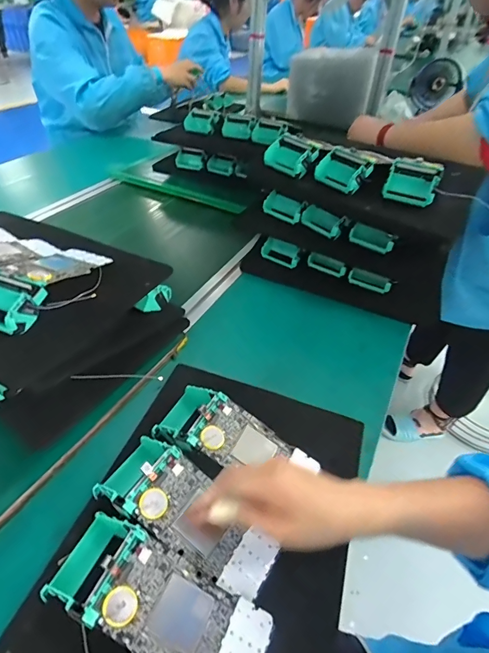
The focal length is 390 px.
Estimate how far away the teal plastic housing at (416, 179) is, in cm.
57.3
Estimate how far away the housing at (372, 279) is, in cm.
65.5
